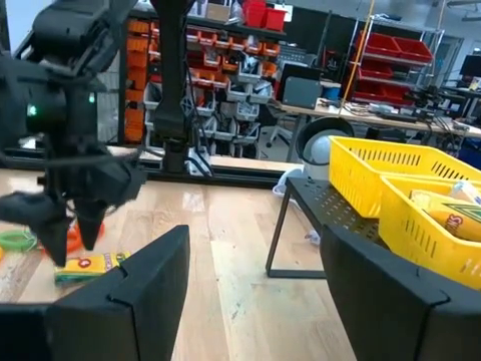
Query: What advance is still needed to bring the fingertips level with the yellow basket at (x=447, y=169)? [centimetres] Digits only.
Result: 26.9
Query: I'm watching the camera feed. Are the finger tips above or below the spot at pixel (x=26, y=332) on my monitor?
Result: Above.
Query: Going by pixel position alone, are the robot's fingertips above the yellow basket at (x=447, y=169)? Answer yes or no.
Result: No.
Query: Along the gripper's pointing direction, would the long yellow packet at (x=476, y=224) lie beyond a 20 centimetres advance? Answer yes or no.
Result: No.
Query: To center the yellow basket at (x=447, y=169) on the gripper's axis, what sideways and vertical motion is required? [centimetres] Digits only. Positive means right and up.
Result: [+25.9, -6.6]
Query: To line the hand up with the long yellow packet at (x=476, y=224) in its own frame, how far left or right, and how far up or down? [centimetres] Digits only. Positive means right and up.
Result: [+16.1, -4.7]
